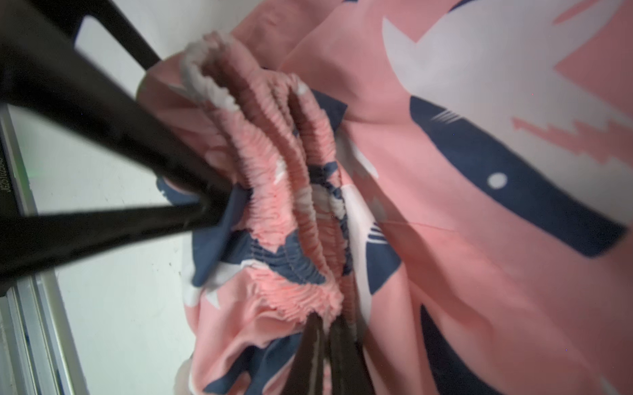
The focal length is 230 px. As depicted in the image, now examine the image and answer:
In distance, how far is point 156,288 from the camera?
14.2 cm

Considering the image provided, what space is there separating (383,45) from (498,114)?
0.173 feet

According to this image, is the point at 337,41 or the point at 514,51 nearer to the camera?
the point at 514,51

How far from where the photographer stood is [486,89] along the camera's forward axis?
0.278ft

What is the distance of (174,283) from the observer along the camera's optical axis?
137 mm

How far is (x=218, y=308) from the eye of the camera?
0.308 feet

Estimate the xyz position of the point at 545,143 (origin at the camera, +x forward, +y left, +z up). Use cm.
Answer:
(7.8, -7.9, 1.7)

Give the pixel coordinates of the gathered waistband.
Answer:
(275,153)

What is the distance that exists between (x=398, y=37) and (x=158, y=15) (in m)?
0.162

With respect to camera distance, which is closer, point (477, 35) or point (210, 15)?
point (477, 35)

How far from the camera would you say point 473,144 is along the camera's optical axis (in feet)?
0.275

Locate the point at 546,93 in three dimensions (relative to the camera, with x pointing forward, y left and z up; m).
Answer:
(0.078, -0.080, 0.034)

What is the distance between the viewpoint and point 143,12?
0.523 ft

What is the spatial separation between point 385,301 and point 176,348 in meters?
0.128

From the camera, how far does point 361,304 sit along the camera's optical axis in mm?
89

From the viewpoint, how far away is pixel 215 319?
0.306ft

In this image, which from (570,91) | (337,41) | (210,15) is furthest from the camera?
(210,15)

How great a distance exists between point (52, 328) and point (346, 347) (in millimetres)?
247
